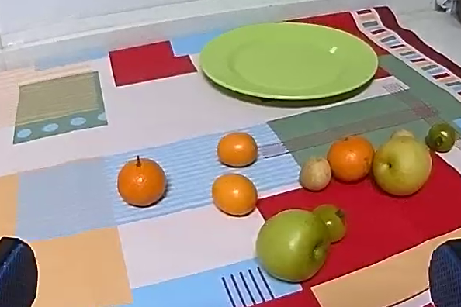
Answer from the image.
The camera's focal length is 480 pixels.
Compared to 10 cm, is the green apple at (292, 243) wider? Nope.
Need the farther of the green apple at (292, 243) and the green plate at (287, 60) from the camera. green plate
